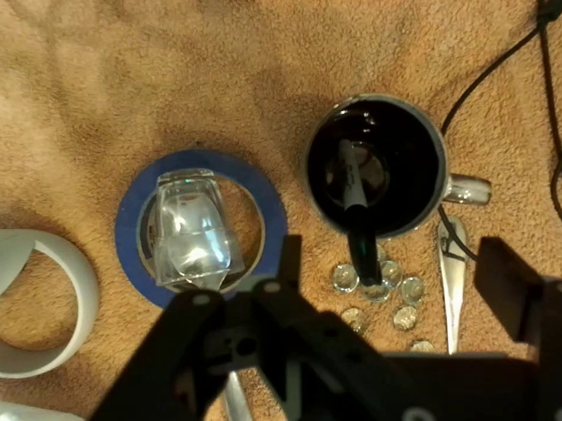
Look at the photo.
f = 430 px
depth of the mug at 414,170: 24.0 cm
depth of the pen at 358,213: 20.5 cm
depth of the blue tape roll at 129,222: 27.8 cm
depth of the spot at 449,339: 28.8 cm
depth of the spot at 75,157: 30.3 cm
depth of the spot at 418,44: 28.8 cm
